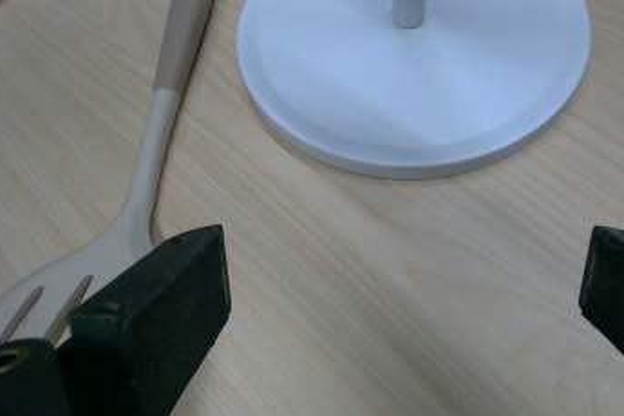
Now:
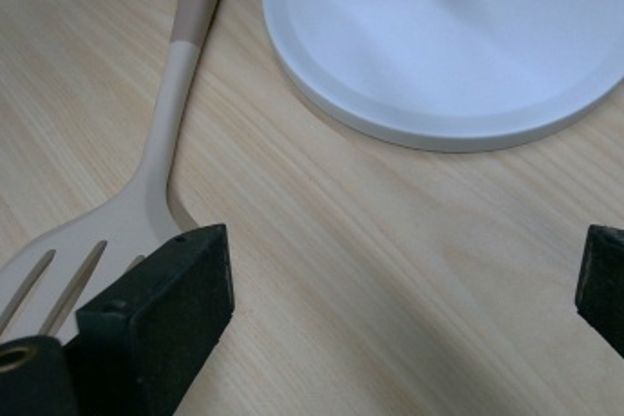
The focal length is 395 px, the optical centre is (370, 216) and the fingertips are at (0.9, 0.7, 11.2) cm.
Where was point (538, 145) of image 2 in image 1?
[491, 169]
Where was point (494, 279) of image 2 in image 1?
[456, 294]
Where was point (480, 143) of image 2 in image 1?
[439, 170]
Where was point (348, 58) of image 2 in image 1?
[316, 99]
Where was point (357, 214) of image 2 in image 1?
[327, 240]
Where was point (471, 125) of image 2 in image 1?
[428, 154]
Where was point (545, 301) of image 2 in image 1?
[503, 312]
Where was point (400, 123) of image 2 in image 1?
[365, 155]
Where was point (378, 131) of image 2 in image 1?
[345, 163]
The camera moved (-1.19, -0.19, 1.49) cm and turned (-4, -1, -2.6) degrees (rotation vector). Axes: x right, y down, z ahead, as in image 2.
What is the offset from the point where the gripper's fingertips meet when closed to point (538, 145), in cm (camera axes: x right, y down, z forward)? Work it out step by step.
Match in image 1: (491, 169)
Lens distortion: small
With the camera's turn undone = (491, 169) rotated by (4, 1, 2.6) degrees = (503, 146)
Disparity in x = 503 - 538 = -35 px
Pixels from centre = 503 - 370 = 133 px
Depth = (focal length * move right - pixels from centre * move ahead) / disparity = (395 * (-1.19) - 133 * 1.49) / (-35) = (-470.05 - 198.17) / (-35) = -668.22 / (-35) = 19.1 cm
Right of the camera = (x - centre x) * depth / focal length = (538 - 370) * 19.1 / 395 = 8.1 cm
Down from the camera = (y - centre y) * depth / focal length = (145 - 216) * 19.1 / 395 = -3.4 cm
From the fingertips = (right, down, depth) - fingertips = (8.1, -3.4, 19.1) - (0.9, 0.7, 11.2) = (7.2, -4.1, 7.9) cm
If I closed now, would that point be between the fingertips? no
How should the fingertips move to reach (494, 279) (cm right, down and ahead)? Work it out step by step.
Match in image 1: (456, 294)
Lens distortion: small
With the camera's turn undone = (456, 294) rotated by (4, 1, 2.6) degrees = (459, 270)
Disparity in x = 459 - 494 = -35 px
Pixels from centre = 459 - 370 = 89 px
Depth = (focal length * move right - pixels from centre * move ahead) / disparity = (395 * (-1.19) - 89 * 1.49) / (-35) = (-470.05 - 132.61) / (-35) = -602.66 / (-35) = 17.2 cm
Right of the camera = (x - centre x) * depth / focal length = (494 - 370) * 17.2 / 395 = 5.4 cm
Down from the camera = (y - centre y) * depth / focal length = (279 - 216) * 17.2 / 395 = 2.7 cm
From the fingertips = (right, down, depth) - fingertips = (5.4, 2.7, 17.2) - (0.9, 0.7, 11.2) = (4.5, 2.0, 6.0) cm
If I closed now, would that point be between the fingertips? no
